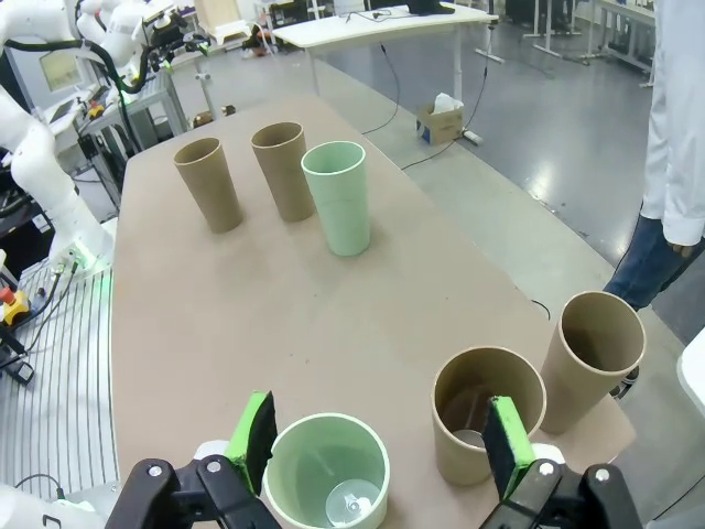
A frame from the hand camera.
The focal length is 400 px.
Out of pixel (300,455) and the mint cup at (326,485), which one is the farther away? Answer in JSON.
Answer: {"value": "mint cup at (326,485)"}
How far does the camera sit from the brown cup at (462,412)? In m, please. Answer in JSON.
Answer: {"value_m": 0.36}
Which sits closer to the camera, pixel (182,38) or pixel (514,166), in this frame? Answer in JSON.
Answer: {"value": "pixel (182,38)"}
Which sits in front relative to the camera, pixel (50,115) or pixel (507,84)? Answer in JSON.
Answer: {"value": "pixel (50,115)"}
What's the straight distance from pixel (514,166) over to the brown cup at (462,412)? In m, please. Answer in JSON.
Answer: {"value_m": 2.24}
